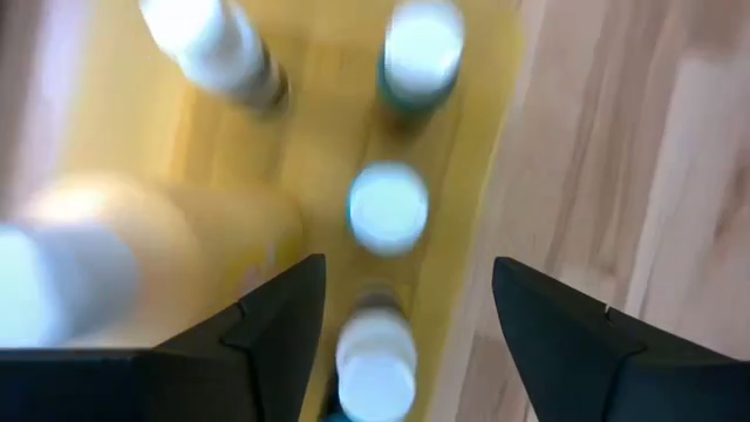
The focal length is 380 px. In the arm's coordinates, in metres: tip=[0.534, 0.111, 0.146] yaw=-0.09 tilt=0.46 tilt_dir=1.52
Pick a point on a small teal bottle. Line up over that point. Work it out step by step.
Small teal bottle: at (423, 48)
Spot straight below the gripper: (398, 267)
Gap right in the image ≈ 0.005 m
Gap up in the image ≈ 0.076 m
Image right, in the arm's axes = (cos(yaw), sin(yaw)) = (cos(-0.09), sin(-0.09)) = (0.996, -0.090)
Image up, in the arm's axes = (-sin(yaw), cos(yaw)) = (0.090, 0.996)
Move = gap right · image right + gap up · image up = 0.005 · (0.996, -0.090) + 0.076 · (0.090, 0.996) = (0.012, 0.075) m
Target = tip + move = (0.534, 0.111) + (0.012, 0.075) = (0.546, 0.186) m
Length of the move = √(0.012² + 0.075²) = 0.076 m
Lined up to begin with (within 0.02 m)? 0.076 ≥ 0.02, so no
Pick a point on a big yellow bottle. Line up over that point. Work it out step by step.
Big yellow bottle: at (172, 247)
Spot straight below the gripper: (398, 267)
Gap right in the image ≈ -0.060 m
Gap up in the image ≈ 0.009 m
Image right, in the arm's axes = (cos(yaw), sin(yaw)) = (cos(-0.09), sin(-0.09)) = (0.996, -0.090)
Image up, in the arm's axes = (-sin(yaw), cos(yaw)) = (0.090, 0.996)
Move = gap right · image right + gap up · image up = -0.060 · (0.996, -0.090) + 0.009 · (0.090, 0.996) = (-0.059, 0.014) m
Target = tip + move = (0.534, 0.111) + (-0.059, 0.014) = (0.475, 0.125) m
Length of the move = √((-0.059)² + 0.014²) = 0.061 m
Lined up to begin with (within 0.02 m)? 0.061 ≥ 0.02, so no
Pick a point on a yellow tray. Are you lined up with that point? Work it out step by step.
Yellow tray: at (189, 138)
Spot straight below the gripper: (398, 267)
Gap right in the image ≈ -0.126 m
Gap up in the image ≈ 0.076 m
Image right, in the arm's axes = (cos(yaw), sin(yaw)) = (cos(-0.09), sin(-0.09)) = (0.996, -0.090)
Image up, in the arm's axes = (-sin(yaw), cos(yaw)) = (0.090, 0.996)
Move = gap right · image right + gap up · image up = -0.126 · (0.996, -0.090) + 0.076 · (0.090, 0.996) = (-0.119, 0.087) m
Target = tip + move = (0.534, 0.111) + (-0.119, 0.087) = (0.415, 0.198) m
Length of the move = √((-0.119)² + 0.087²) = 0.147 m
Lined up (within 0.02 m)? 0.147 ≥ 0.02, so no
